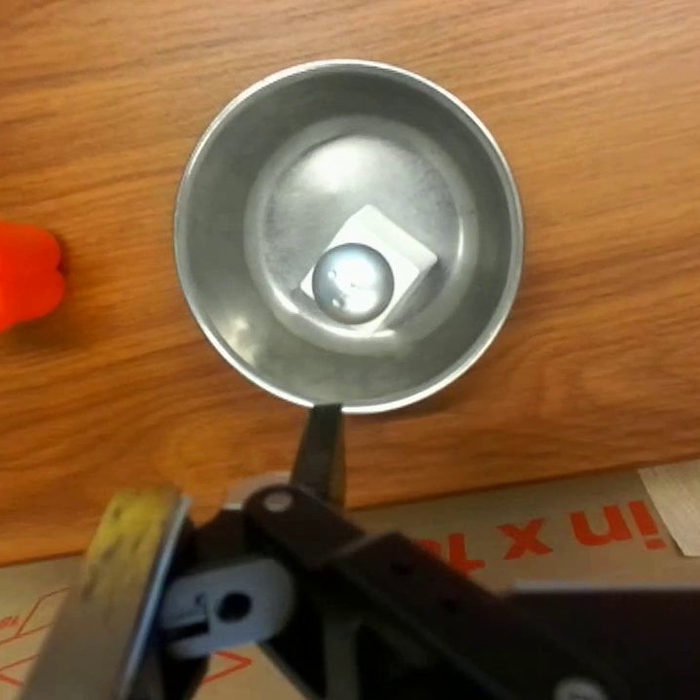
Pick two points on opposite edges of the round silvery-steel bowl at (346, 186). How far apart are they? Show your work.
Physical size ~ 12.0 cm
Edge pixels: (176, 208), (521, 262)
Size in pixels = sqrt((521 - 176)**2 + (262 - 208)**2) = 349 px
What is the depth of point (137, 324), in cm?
30.2
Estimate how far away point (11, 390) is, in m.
0.313
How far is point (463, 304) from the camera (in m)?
0.265
